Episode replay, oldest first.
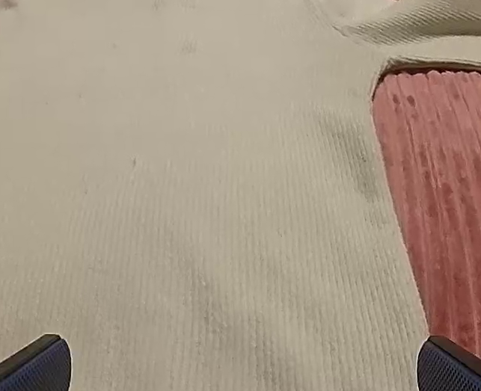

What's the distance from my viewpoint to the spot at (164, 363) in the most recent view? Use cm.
26.1
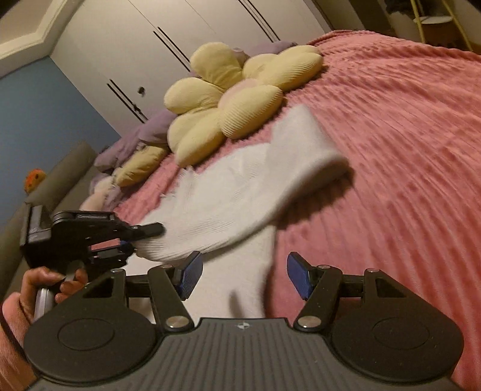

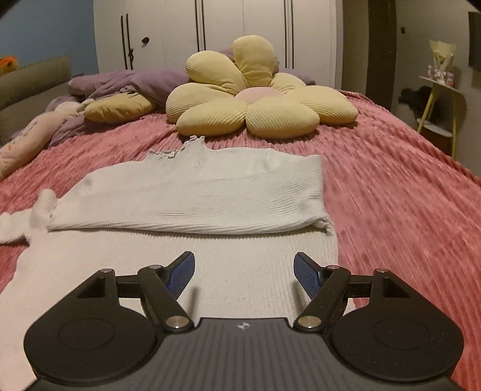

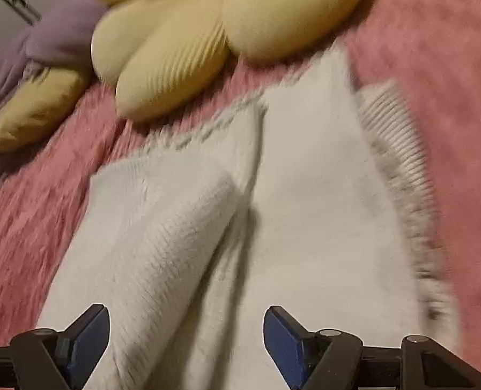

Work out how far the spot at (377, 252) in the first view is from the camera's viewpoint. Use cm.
29.4
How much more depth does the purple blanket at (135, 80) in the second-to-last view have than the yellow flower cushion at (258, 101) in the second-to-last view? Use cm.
23.8
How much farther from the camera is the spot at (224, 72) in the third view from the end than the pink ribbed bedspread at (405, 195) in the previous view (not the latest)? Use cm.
38.0
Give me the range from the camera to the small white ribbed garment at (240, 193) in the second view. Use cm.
28.4
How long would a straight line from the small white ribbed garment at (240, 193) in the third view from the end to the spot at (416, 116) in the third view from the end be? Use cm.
23.3
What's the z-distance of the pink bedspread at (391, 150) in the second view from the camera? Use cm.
17.5
